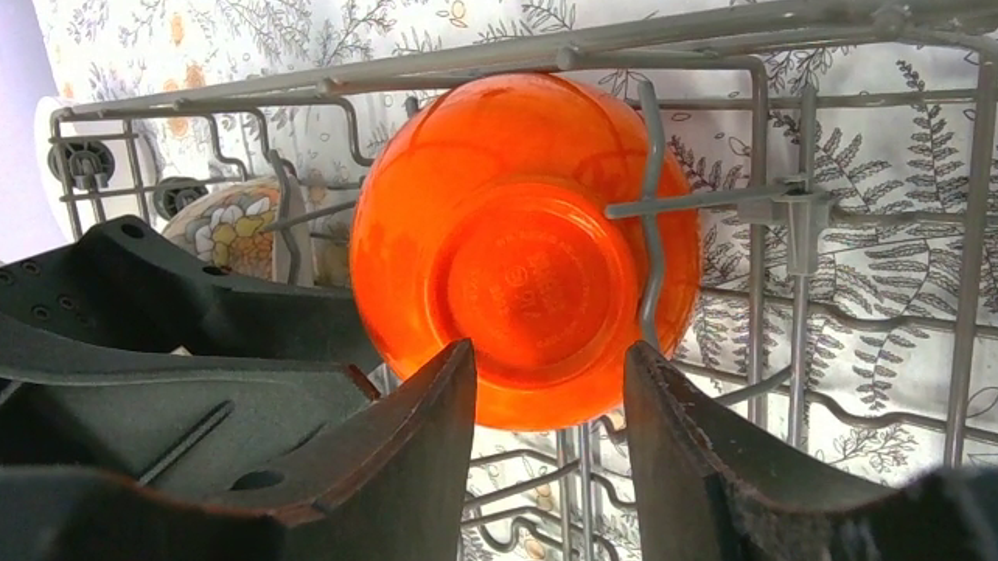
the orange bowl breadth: 79 mm
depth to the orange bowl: 162 mm
